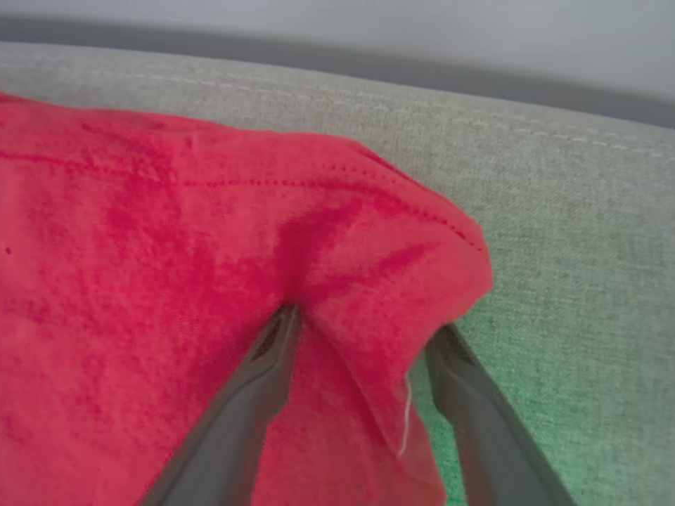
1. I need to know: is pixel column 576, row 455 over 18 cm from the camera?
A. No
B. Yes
A
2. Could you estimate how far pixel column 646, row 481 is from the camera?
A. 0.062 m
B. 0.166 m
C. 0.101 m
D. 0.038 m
C
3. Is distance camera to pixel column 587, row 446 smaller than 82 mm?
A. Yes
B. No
B
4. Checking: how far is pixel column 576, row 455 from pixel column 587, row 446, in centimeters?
0.5 cm
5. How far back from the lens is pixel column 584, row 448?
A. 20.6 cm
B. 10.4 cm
B
